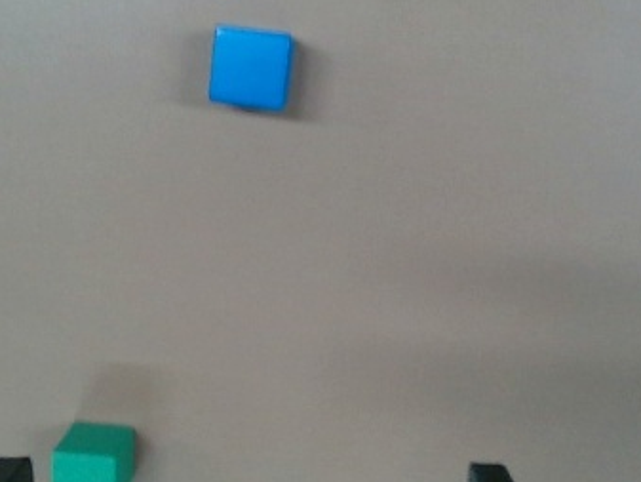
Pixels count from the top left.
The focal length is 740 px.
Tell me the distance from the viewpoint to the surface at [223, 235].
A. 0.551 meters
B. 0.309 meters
A.
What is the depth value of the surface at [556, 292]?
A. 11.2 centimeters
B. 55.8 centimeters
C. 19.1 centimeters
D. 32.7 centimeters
B.
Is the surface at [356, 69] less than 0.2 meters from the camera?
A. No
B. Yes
A.
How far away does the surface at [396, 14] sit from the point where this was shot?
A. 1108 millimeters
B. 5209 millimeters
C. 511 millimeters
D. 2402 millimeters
C.
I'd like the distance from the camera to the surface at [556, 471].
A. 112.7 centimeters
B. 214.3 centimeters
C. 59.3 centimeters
C.
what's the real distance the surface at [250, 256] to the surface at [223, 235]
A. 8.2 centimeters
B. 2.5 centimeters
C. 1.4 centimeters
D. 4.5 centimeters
B.
